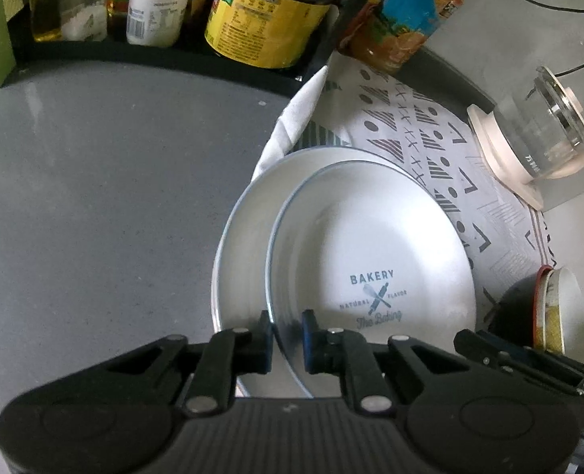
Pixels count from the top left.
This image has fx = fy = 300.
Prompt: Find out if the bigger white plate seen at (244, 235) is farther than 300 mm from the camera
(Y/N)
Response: N

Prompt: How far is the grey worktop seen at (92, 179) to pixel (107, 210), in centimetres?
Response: Around 2.9 cm

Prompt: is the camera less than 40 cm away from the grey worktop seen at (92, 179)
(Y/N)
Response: Y

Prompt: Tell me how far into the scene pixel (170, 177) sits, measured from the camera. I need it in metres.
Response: Around 0.202 m

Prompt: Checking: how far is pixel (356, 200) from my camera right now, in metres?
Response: Around 0.210 m

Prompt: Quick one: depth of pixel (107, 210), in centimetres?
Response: Around 17.6 cm

